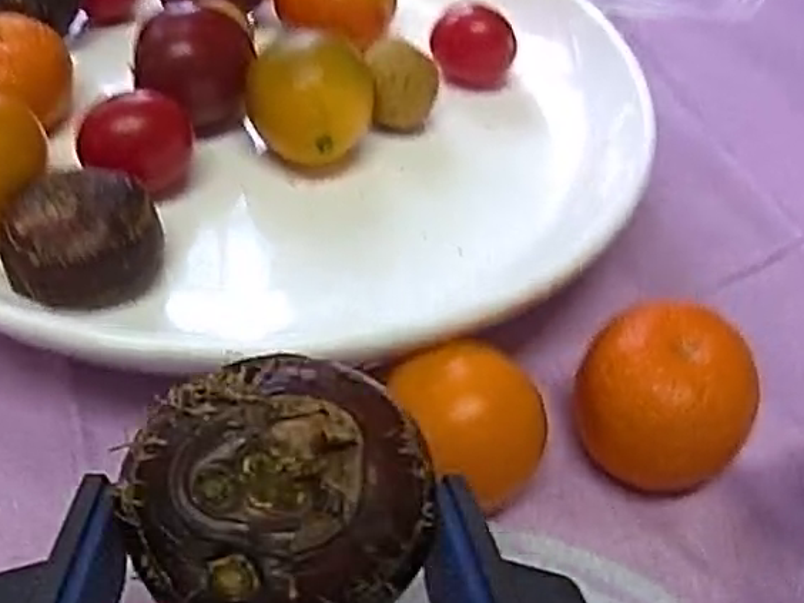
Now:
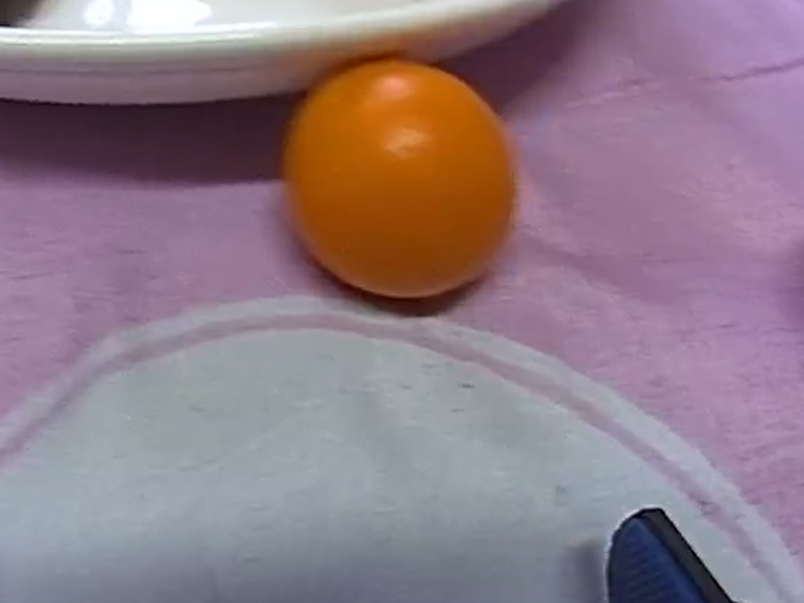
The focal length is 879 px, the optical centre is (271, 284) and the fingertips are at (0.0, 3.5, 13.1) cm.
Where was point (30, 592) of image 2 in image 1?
out of view
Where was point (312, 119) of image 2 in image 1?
[397, 391]
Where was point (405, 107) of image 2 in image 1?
[467, 384]
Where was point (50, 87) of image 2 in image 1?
[187, 363]
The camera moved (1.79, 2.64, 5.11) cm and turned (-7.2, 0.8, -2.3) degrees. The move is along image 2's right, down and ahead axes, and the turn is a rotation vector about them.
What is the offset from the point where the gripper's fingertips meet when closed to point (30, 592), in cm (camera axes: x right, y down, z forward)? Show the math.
Same point in image 1: out of view, so can't triangulate
Estimated depth ≈ 11.7 cm
Right of the camera ≈ -3.4 cm
Down from the camera ≈ 4.4 cm
From the fingertips = (right, down, depth) − fingertips = (-3.4, 4.4, 11.7) − (0.0, 3.5, 13.1) = (-3.4, 0.9, -1.4) cm
Would closing now pinch that exact spot? maybe
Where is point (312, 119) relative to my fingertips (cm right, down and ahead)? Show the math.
Same point in image 1: (397, 391)
Lens distortion: small
Corrected for the turn = (397, 391) rotated by (7.2, -0.8, 2.3) degrees = (381, 285)
Parallax in y = 285 − 119 = 166 px
Pixels from centre = 285 − 284 = 1 px
Depth = (focal length × move down − pixels from centre × move ahead) / parallax = (879 × 2.64 − 1 × 5.11) / 166 = (2320.56 − 5.11) / 166 = 2315.45 / 166 = 13.9 cm
Right of the camera = (x − centre x) × depth / focal length = (312 − 271) × 13.9 / 879 = 0.6 cm
Down from the camera = (y − centre y) × depth / focal length = (119 − 284) × 13.9 / 879 = -2.6 cm
From the fingertips = (right, down, depth) − fingertips = (0.6, -2.6, 13.9) − (0.0, 3.5, 13.1) = (0.6, -6.1, 0.8) cm
Would closing now pinch that exact spot? no
